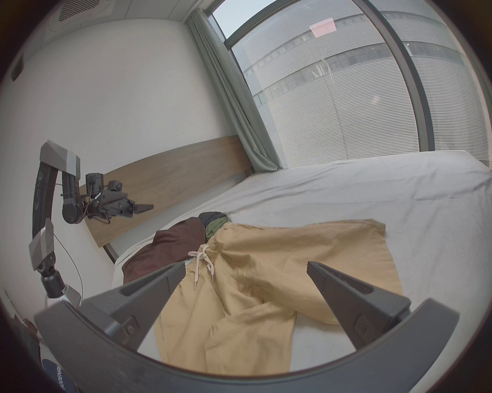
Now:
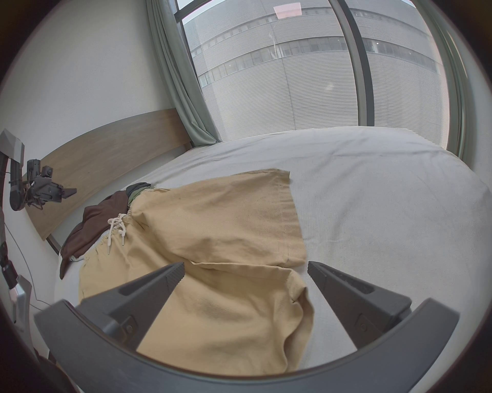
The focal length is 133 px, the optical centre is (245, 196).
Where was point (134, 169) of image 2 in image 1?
[200, 192]
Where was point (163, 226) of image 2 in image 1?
[289, 287]
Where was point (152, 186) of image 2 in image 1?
[228, 216]
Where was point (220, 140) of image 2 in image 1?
[281, 167]
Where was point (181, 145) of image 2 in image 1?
[242, 171]
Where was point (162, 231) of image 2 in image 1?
[290, 292]
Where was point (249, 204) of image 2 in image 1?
[357, 260]
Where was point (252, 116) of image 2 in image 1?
[314, 143]
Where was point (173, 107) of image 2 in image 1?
[235, 134]
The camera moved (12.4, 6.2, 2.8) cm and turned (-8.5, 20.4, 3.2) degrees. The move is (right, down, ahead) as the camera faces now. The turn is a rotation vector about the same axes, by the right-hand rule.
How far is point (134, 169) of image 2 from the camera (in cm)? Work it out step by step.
Same point in image 1: (200, 192)
Lens distortion: too large to triangulate
Estimated depth ~ 82.6 cm
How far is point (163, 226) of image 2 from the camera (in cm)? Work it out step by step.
Same point in image 1: (289, 287)
Lens distortion: too large to triangulate
Estimated depth ~ 17.0 cm
